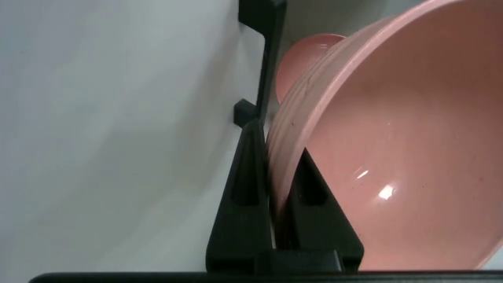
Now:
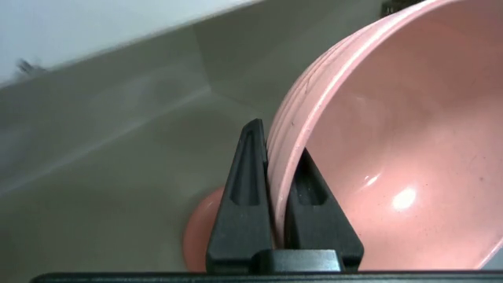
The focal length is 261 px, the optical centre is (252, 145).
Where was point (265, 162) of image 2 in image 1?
on the gripper
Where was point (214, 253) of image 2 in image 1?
on the gripper
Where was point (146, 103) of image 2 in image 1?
out of view
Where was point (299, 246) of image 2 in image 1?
on the gripper
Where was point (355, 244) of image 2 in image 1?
on the gripper
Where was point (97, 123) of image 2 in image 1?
out of view
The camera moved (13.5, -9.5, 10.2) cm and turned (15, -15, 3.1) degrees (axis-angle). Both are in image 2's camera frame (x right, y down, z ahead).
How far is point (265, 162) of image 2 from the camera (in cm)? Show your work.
In image 1: it moves with the camera, so can't triangulate
Depth by eye ≈ 9.2 cm
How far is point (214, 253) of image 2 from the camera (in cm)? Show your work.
In image 1: it moves with the camera, so can't triangulate
Depth by eye ≈ 6.2 cm
